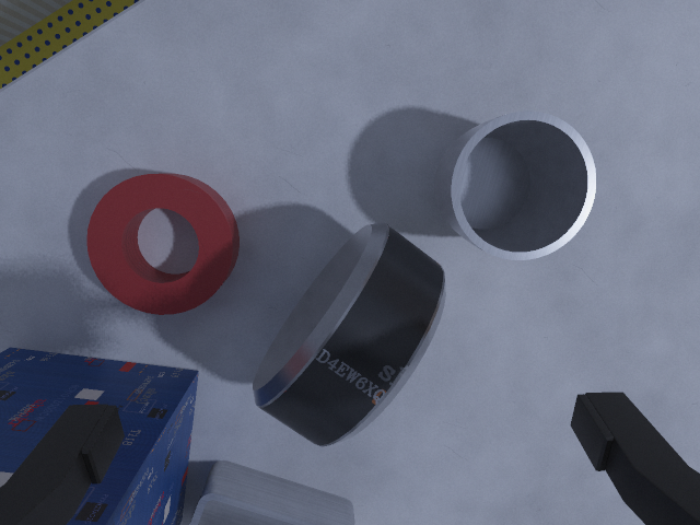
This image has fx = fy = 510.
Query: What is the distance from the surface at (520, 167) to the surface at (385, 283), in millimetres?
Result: 108 millimeters
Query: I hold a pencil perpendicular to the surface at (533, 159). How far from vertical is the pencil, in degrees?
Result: 81°
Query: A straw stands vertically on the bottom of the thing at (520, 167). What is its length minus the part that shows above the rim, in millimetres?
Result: 45 millimeters
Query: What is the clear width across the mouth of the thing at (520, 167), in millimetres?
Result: 49 millimeters
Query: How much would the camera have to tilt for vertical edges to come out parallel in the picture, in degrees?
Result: 79°
